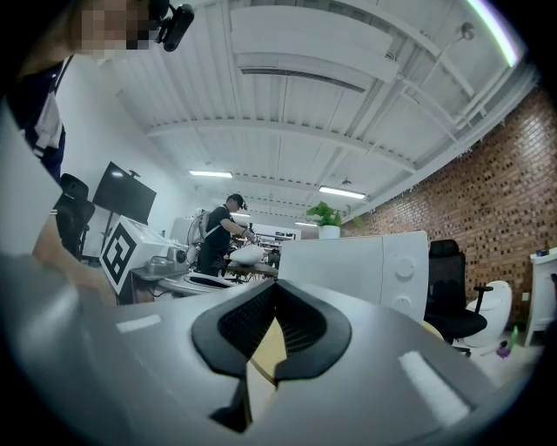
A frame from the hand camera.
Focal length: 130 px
How far away does point (206, 105) sit from the point where this was shot in metres?
Answer: 1.61 meters
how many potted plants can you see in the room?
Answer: there's one potted plant.
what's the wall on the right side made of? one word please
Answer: brick
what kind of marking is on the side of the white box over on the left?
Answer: a black and white square marker
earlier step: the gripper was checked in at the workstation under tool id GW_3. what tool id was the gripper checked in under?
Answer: tool id GW_3
Which one is closer to the lens, point (397, 181) or the spot at (365, 266), in this image?
Answer: the spot at (365, 266)
